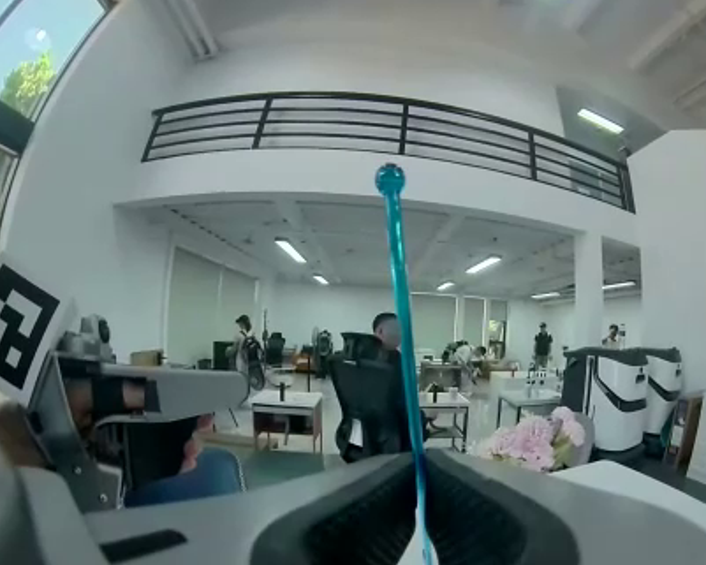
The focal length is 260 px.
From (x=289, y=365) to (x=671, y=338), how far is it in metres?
6.680

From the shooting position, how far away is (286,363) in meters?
6.076

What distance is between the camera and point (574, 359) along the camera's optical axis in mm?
1643

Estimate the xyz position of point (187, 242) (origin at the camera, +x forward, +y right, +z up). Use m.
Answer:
(3.793, -2.410, 0.620)

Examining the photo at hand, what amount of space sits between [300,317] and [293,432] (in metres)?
3.930

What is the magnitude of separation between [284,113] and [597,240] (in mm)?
3598

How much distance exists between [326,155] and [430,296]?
13.582ft

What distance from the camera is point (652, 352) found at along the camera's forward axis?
53.06 inches

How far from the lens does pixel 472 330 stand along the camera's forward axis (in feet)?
17.851

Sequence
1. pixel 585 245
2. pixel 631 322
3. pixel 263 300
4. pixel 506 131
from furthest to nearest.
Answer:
pixel 263 300, pixel 631 322, pixel 506 131, pixel 585 245

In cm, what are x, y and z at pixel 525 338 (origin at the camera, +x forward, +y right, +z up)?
(495.5, 378.4, -119.7)

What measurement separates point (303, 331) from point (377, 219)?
12.162 ft

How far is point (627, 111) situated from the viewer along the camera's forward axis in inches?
100.13

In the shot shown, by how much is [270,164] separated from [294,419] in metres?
2.359

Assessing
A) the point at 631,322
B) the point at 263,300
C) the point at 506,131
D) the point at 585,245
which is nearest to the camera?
the point at 585,245

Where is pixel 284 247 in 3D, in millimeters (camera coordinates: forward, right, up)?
(3835, -962, 495)

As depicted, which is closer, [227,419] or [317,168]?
[317,168]

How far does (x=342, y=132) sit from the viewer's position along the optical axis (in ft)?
8.628

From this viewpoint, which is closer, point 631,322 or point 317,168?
point 317,168

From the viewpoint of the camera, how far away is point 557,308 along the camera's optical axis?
14.855 ft

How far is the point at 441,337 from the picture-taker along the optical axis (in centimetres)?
561.0

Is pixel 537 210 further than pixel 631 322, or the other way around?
pixel 631 322

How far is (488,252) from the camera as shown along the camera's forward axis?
12.557ft
